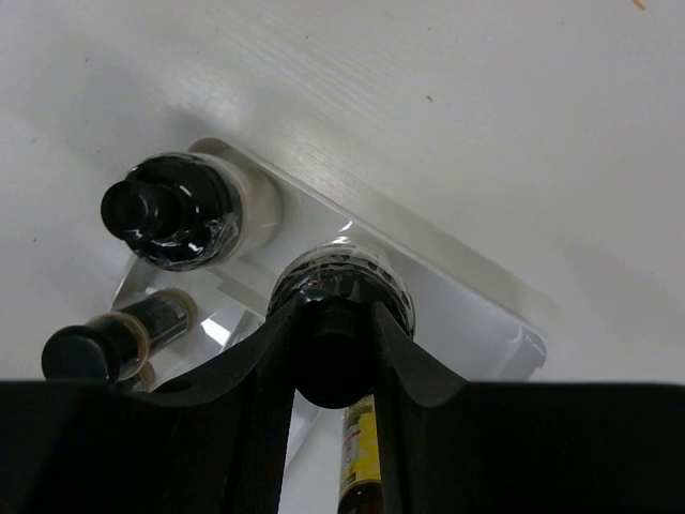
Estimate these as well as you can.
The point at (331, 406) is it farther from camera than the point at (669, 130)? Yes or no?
No
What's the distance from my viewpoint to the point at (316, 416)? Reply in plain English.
Around 321 mm.
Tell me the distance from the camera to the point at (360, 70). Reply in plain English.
The depth is 294 mm.
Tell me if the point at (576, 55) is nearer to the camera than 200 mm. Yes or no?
No
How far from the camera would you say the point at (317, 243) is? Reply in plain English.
It's 308 mm away.
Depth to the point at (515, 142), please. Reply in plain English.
Somewhere near 295 mm.
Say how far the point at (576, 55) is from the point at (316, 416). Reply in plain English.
It's about 320 mm.
